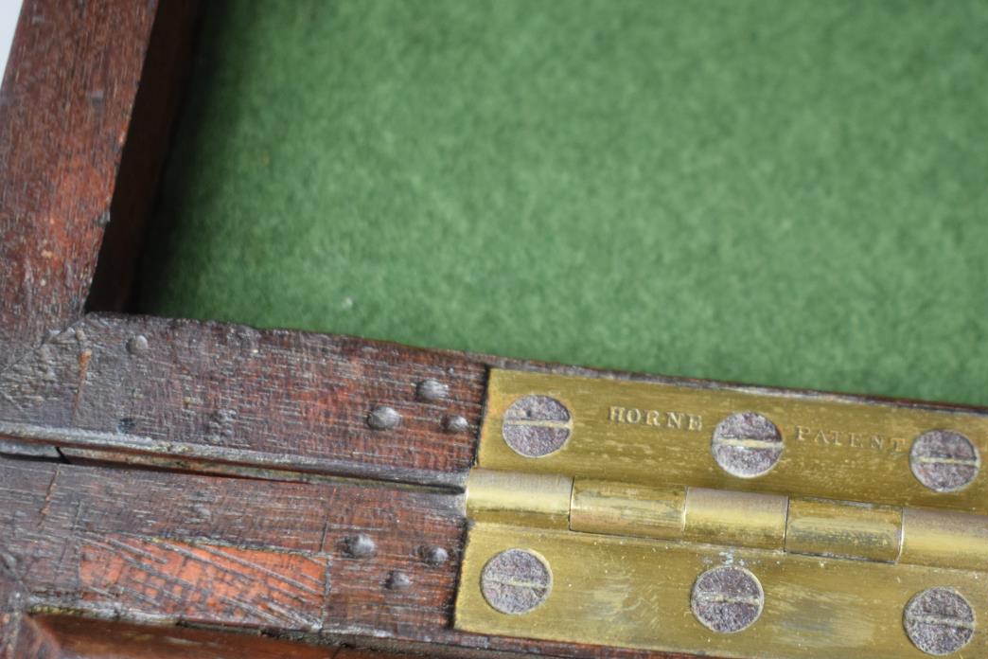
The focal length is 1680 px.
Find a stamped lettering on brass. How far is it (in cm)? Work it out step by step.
Position in the image: (849, 439)
Endpoints: (794, 432), (906, 446)
Apparent size = √((906 − 794)² + (446 − 432)²) = 113 px
Physical size ≈ 1.1 cm
Distance = focal length × physical size / apparent size = 1680 × 1.1 / 113 = 16.4 cm
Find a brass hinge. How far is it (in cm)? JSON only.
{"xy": [737, 523], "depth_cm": 15.6}
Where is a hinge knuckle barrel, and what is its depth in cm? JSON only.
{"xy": [743, 518], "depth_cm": 15.6}
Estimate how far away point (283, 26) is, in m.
0.185
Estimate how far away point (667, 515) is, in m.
0.155
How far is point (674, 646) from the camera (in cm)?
15.5
